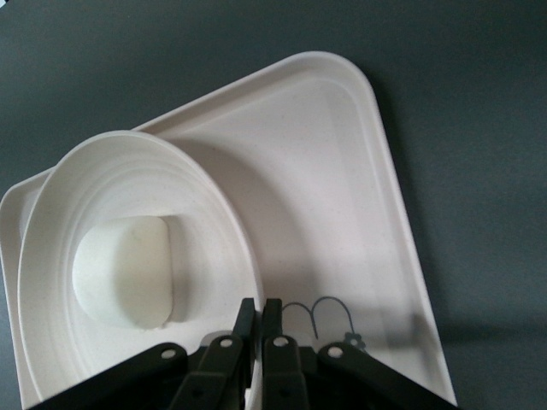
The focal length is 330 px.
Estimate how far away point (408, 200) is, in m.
0.15
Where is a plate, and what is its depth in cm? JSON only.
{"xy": [120, 174], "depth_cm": 18.6}
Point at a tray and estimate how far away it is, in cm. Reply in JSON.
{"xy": [289, 138], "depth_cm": 17.4}
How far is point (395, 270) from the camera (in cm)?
15.0
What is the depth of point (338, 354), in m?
0.11
